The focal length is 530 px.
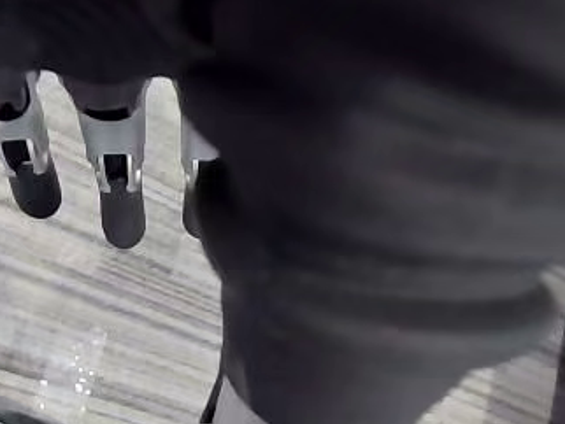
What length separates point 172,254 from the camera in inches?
24.41

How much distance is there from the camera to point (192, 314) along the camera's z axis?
0.621m

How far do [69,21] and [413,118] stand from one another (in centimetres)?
5.1

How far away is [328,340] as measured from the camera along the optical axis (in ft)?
0.250

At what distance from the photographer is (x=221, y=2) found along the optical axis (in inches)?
2.46

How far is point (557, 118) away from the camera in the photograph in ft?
0.200

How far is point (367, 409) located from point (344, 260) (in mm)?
30

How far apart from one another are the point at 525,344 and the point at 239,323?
0.040m

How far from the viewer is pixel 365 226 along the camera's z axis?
0.069m

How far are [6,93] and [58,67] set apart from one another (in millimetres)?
27

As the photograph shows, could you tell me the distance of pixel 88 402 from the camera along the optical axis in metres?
0.534

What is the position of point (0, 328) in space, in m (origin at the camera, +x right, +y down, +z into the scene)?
(-0.291, 0.118, 0.500)

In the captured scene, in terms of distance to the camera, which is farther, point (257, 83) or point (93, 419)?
point (93, 419)

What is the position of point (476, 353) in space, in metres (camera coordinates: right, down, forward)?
(0.027, 0.020, 0.078)

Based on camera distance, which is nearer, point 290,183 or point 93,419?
point 290,183

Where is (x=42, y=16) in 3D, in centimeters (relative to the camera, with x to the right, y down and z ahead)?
(-3.5, -2.8, 7.8)

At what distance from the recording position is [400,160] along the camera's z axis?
0.064 metres

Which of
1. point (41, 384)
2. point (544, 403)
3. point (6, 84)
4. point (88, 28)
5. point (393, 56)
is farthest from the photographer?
point (544, 403)

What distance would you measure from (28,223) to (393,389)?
1.769 ft

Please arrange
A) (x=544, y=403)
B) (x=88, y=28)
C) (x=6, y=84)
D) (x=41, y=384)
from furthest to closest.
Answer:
(x=544, y=403) → (x=41, y=384) → (x=6, y=84) → (x=88, y=28)

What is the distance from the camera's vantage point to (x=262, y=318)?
78mm

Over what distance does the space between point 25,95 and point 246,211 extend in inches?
2.87

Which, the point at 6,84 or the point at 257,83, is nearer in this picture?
the point at 257,83
